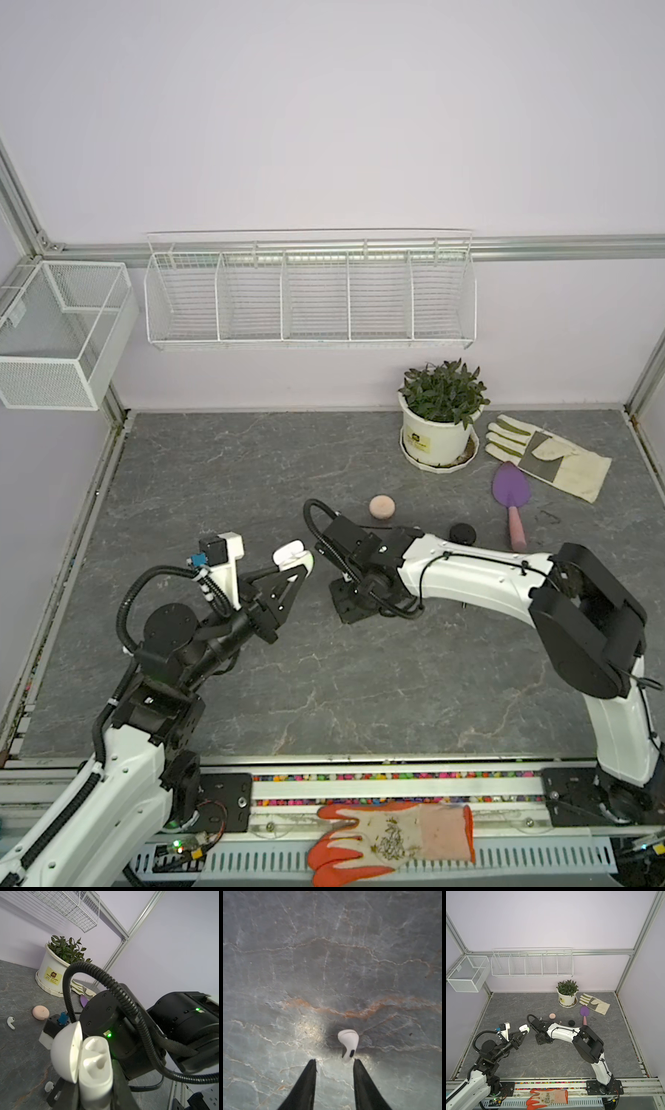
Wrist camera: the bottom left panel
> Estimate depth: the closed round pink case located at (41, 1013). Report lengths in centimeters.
Approximately 34.7cm.
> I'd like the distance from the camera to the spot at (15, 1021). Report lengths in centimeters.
Approximately 29.2cm.
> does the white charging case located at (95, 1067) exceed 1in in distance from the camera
Yes.
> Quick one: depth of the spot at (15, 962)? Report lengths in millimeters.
Approximately 485mm.
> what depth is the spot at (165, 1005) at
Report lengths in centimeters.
Approximately 18.1cm.
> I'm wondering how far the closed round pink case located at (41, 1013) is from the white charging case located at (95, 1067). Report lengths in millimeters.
Approximately 341mm.
